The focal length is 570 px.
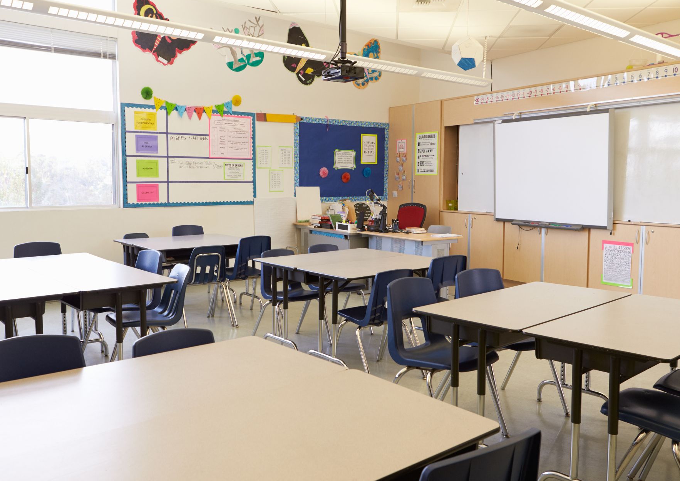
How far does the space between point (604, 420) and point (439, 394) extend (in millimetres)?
1078

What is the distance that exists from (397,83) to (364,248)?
188 inches

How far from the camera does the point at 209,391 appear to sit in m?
1.84

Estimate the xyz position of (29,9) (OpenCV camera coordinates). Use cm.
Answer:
(-239, -178, 434)

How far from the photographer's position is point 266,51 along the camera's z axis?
5674 mm

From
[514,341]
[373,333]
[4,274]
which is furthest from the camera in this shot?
[373,333]

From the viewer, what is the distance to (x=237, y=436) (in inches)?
59.3

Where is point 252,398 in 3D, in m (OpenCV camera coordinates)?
(-0.27, 0.49, 1.78)

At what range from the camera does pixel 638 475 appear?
2.70 metres

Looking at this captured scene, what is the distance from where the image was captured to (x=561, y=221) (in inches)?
270

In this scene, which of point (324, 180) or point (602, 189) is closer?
point (602, 189)

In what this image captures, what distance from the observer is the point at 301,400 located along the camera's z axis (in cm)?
177

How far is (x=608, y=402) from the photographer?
2397 millimetres

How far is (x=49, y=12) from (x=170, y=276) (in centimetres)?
233

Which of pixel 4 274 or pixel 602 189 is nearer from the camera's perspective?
pixel 4 274

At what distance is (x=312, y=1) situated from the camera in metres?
6.07

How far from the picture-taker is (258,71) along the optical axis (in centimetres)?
784

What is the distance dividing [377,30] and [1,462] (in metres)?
6.82

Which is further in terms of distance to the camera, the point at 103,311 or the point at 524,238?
the point at 524,238

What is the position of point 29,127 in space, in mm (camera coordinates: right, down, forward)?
(-3466, -1263, 6314)

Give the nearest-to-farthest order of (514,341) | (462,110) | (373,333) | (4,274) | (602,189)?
(514,341), (4,274), (373,333), (602,189), (462,110)

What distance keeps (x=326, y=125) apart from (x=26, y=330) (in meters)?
4.99

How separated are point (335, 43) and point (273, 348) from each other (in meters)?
7.06
